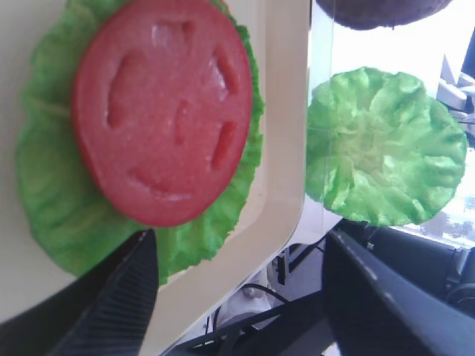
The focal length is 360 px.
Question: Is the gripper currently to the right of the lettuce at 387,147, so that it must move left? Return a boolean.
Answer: False

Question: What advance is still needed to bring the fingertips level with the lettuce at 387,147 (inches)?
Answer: 5.3 inches.

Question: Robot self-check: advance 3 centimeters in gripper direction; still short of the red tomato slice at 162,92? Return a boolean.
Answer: False

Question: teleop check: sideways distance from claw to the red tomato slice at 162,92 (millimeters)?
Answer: Left by 25 millimeters.

